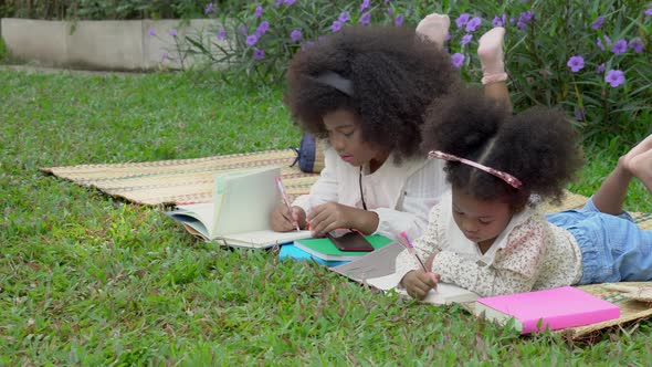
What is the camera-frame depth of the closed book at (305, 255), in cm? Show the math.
Edge pixels: (279, 250), (347, 261)
Actual size across the view ≈ 26.9 cm
Size in pixels = √((347 - 279)² + (261 - 250)²) = 69 px
Focal length ≈ 900 px
Distance = focal length × actual size / size in pixels = 900 × 26.9 / 69 = 350.9 cm
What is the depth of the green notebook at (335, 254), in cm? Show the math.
Edge pixels: (294, 245), (392, 241)
Actual size across the view ≈ 38.2 cm
Size in pixels = √((392 - 294)² + (245 - 241)²) = 98 px
Distance = focal length × actual size / size in pixels = 900 × 38.2 / 98 = 350.8 cm
